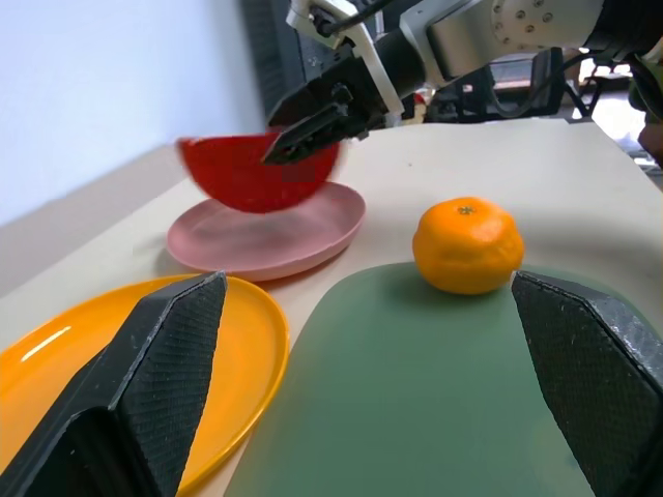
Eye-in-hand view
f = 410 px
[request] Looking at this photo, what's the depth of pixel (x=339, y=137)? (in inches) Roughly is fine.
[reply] 12 inches
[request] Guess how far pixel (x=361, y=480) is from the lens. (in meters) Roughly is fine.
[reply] 0.20 meters
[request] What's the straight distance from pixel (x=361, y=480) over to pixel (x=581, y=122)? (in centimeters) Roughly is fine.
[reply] 65 centimeters
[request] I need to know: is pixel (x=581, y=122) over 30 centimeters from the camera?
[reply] yes
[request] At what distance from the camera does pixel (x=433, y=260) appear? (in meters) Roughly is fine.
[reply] 0.28 meters
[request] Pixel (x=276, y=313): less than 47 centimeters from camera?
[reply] yes
